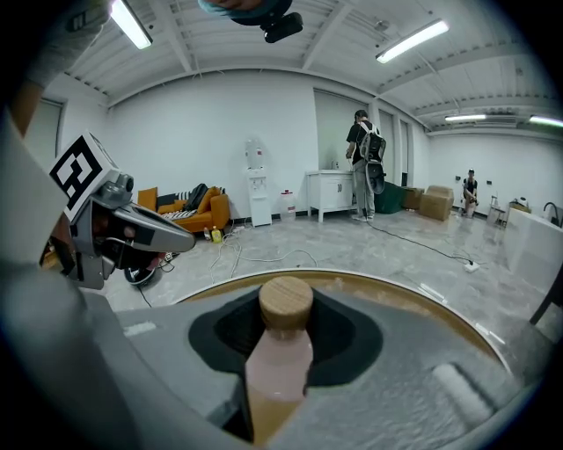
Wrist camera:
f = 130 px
What depth does the camera see the spot at (348, 130) at (m)? Number only.
Answer:
2.37
Work out how far the spot at (345, 232) is from the camera's viewpoint. [m] Number only.
Answer:
1.64
Which lies at the greater depth: the spot at (297, 146) or the spot at (220, 203)?
Answer:
spot at (297, 146)
Depth of the spot at (312, 244) from the viewer (m)? Number only.
Answer:
1.39
i need the depth for the spot at (320, 214)
[m] Number only.
Answer:
2.07
How far away does the spot at (312, 173) sit from the point where this was shot (m)? Number only.
Answer:
2.09
